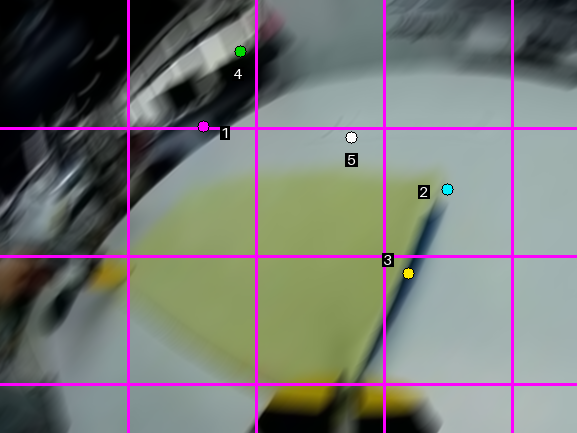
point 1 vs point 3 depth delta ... 1.871 m
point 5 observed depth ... 0.362 m
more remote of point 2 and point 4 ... point 4
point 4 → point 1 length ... 1.962 m
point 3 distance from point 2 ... 0.100 m
